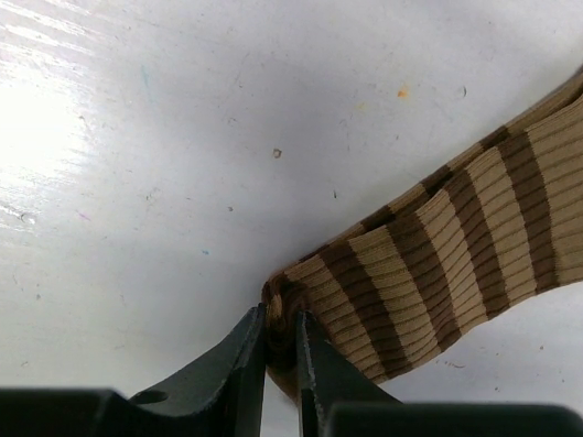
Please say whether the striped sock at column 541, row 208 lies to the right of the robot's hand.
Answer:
Yes.
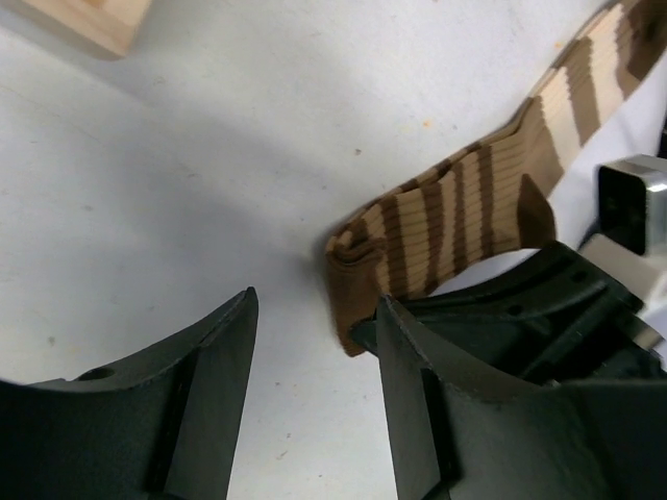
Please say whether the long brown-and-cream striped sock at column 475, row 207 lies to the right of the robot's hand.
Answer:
Yes.
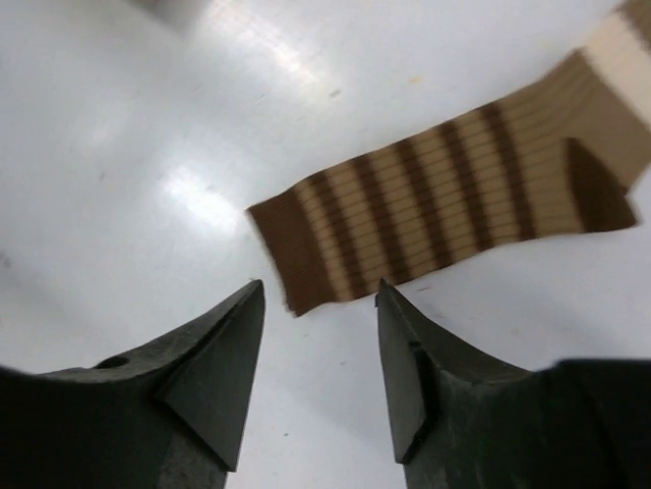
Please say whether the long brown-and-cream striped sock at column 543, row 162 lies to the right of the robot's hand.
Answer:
Yes.
